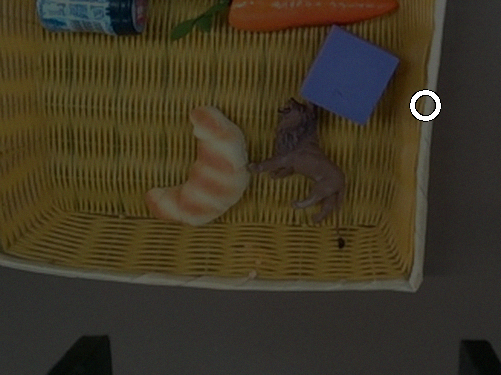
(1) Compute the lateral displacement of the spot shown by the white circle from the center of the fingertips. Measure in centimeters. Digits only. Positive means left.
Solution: -8.9
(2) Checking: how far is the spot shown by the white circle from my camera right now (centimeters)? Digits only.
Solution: 47.2
